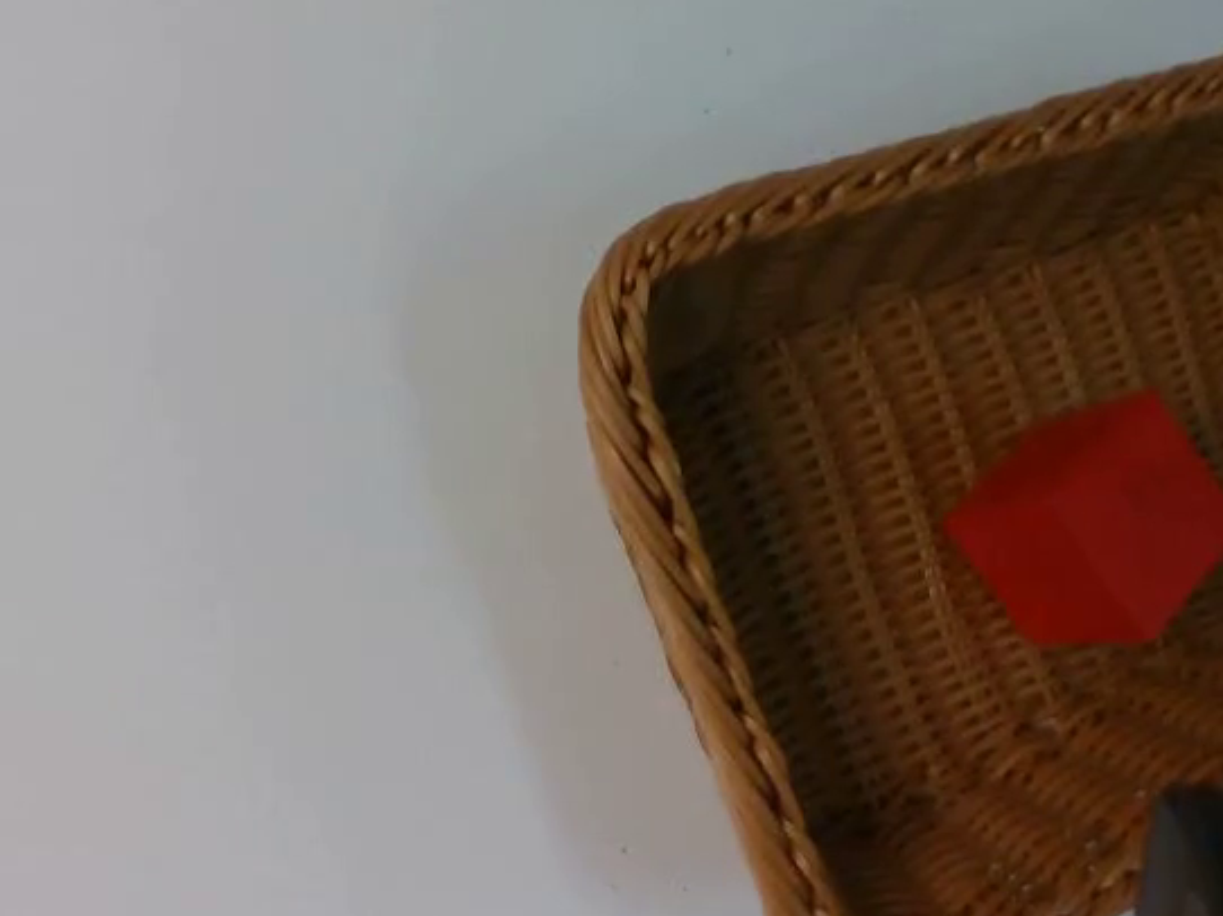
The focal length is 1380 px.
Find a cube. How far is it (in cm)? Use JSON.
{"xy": [1100, 517], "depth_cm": 36.1}
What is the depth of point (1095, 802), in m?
0.374
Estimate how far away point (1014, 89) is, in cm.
44.9
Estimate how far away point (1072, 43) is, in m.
0.463
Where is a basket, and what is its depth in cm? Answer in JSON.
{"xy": [847, 571], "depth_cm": 38.6}
